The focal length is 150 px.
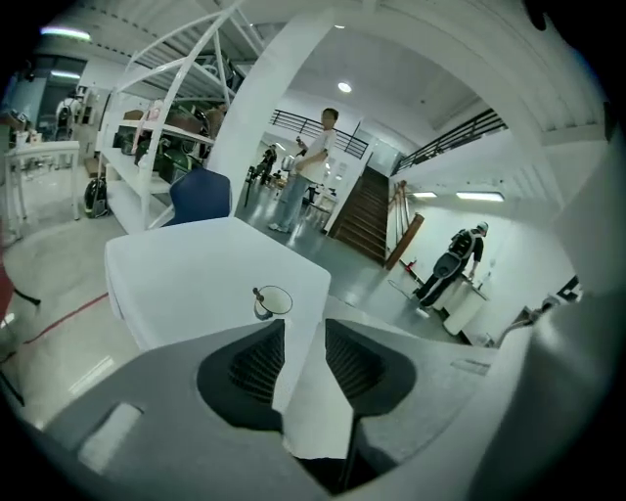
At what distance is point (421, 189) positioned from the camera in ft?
11.541

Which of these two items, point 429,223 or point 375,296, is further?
point 429,223

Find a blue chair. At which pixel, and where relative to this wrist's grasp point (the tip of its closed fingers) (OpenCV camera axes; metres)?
(201, 197), offset (-0.746, -0.380, 0.697)

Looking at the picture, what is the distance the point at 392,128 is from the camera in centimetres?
427.5

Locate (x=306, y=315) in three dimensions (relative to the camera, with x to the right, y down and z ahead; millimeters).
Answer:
(-19, 208, 420)

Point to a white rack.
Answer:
(154, 126)

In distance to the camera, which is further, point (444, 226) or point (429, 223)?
point (429, 223)

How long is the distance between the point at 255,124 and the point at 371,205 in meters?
3.408

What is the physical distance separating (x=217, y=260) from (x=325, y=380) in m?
1.024

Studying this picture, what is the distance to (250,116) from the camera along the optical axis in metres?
0.816

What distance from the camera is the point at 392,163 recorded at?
4.991 m

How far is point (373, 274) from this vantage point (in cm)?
217.5

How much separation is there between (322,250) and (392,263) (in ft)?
4.986

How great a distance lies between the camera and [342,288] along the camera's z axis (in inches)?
58.67

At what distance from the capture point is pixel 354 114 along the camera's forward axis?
4.365 metres

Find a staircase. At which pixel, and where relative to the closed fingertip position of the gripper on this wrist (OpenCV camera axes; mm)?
(367, 210), offset (1344, -951, 3389)

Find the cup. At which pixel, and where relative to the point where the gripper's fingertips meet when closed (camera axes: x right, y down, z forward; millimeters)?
(272, 302), offset (-97, 70, 195)

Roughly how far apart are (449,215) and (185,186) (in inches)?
177.56

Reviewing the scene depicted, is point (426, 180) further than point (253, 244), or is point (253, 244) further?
point (426, 180)

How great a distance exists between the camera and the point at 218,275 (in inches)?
15.45

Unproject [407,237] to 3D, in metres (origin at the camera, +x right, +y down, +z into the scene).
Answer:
(1.755, -0.176, 2.470)
